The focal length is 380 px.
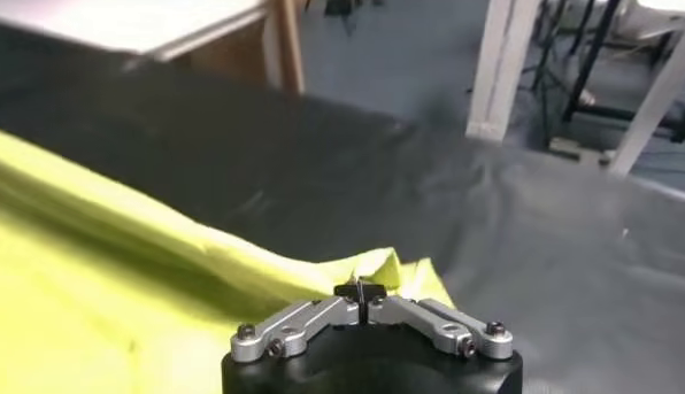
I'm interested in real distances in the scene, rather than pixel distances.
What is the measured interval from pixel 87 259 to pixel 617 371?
451 mm

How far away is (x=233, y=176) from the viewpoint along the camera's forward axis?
0.46m

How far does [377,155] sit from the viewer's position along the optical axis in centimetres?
48.5

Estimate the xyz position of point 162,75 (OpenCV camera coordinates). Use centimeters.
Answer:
(-32.9, -22.2, 68.6)

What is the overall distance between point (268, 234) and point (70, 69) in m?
0.62

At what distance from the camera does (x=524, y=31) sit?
953 millimetres

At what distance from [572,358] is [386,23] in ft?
11.40

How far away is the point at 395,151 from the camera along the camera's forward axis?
1.610 feet

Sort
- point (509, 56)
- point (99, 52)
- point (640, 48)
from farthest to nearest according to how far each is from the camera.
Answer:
point (640, 48) > point (509, 56) > point (99, 52)

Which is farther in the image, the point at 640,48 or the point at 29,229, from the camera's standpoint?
the point at 640,48

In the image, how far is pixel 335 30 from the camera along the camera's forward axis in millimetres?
3239

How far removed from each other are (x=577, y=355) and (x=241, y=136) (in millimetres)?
449

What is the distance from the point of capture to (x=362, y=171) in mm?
462

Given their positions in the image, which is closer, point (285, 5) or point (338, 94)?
point (285, 5)

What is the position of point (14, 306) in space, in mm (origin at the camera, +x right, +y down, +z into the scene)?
(-280, 93, 316)

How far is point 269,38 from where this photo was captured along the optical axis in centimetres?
124.9

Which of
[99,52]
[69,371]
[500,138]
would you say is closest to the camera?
[69,371]

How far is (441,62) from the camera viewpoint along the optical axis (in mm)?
2698

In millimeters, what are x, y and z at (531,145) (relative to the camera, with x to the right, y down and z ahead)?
(922, -252, 1849)

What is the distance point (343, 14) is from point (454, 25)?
987 millimetres

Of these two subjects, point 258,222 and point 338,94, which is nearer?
point 258,222

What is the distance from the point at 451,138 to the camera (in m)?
0.51

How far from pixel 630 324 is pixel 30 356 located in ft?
1.55
